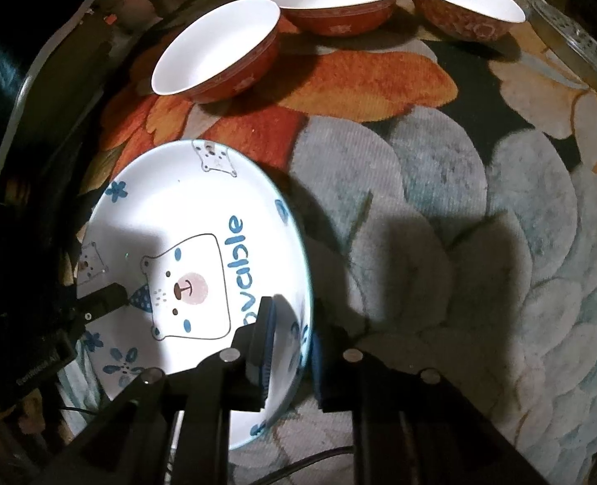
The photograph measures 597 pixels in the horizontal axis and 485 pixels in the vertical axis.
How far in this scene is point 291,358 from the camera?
0.11 metres

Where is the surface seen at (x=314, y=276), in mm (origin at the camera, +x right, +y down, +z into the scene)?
(8, 18, 132)

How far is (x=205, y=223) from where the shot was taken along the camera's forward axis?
5.74 inches

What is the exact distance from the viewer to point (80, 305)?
12.4cm

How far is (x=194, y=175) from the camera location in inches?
5.59

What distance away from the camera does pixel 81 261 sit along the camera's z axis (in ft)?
0.47

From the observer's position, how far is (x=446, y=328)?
0.11 meters

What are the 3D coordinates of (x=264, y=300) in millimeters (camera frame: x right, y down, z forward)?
(-16, 27, 115)

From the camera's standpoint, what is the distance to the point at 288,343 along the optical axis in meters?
0.12

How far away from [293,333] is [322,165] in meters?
0.09

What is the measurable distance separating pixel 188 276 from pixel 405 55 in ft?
0.72

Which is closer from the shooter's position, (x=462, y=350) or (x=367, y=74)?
(x=462, y=350)

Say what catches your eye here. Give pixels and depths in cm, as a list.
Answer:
- plate (192, 272): 14.7 cm
- bowls (217, 49): 15.9 cm

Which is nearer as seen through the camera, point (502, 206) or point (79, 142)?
point (502, 206)

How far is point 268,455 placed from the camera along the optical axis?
0.384 feet

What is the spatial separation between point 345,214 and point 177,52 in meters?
0.19

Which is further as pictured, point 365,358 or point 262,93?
point 262,93

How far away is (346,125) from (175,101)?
0.539 feet
